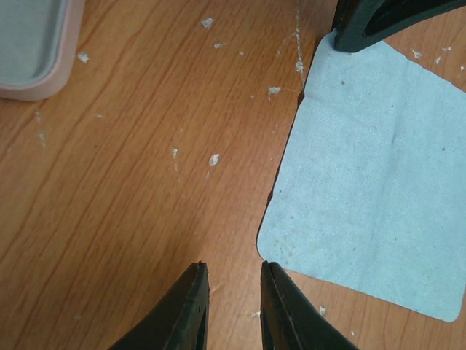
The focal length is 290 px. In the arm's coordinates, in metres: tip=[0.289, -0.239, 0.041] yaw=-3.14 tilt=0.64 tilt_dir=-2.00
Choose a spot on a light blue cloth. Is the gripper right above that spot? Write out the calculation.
Light blue cloth: pixel (366, 211)
Spot straight below the gripper: (212, 264)
Offset right in the picture ≈ 0.084 m
Offset up in the picture ≈ 0.023 m
Picture right, in the arm's axes = (cos(yaw), sin(yaw)) = (cos(-3.14), sin(-3.14)) = (-1.000, -0.002)
Picture up, in the arm's axes = (-sin(yaw), cos(yaw)) = (0.002, -1.000)
Move = offset right × picture right + offset up × picture up = 0.084 × (-1.000, -0.002) + 0.023 × (0.002, -1.000) = (-0.084, -0.023) m
New position = tip + move = (0.289, -0.239) + (-0.084, -0.023) = (0.205, -0.262) m
Length of the move = √((-0.084)² + (-0.023)²) = 0.087 m
Lined up (within 0.02 m)? 0.087 ≥ 0.02, so no
